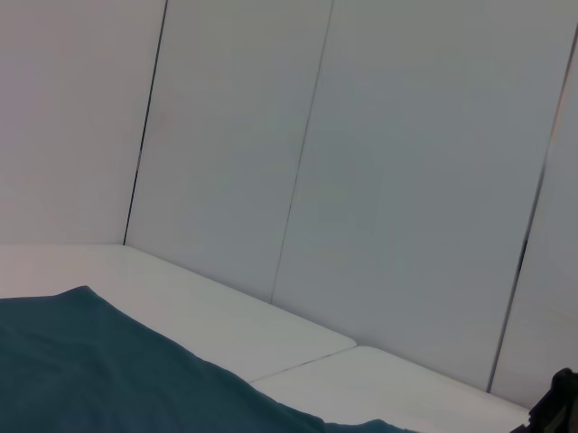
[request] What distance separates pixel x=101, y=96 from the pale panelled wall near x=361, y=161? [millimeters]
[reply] 522 millimetres
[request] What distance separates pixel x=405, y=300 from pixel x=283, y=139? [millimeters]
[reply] 352 millimetres
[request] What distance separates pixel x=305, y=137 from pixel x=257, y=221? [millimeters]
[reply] 176 millimetres
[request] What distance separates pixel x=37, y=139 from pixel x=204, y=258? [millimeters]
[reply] 365 millimetres
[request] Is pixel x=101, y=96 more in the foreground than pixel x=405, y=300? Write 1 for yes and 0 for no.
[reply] 0
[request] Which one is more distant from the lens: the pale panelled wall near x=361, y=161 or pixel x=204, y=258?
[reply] pixel x=204, y=258
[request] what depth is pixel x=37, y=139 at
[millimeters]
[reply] 978 millimetres
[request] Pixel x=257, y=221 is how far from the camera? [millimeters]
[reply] 1000 millimetres
